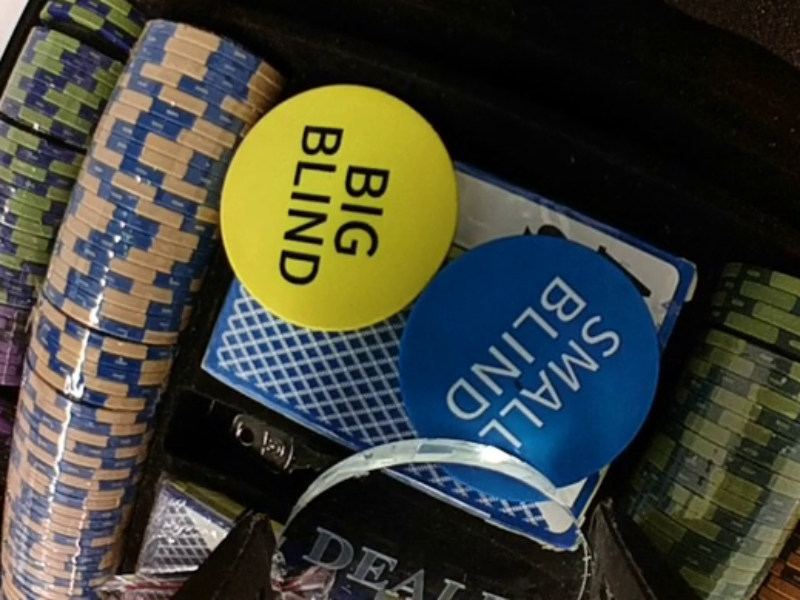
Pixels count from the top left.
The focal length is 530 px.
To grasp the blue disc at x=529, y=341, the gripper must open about 49mm.
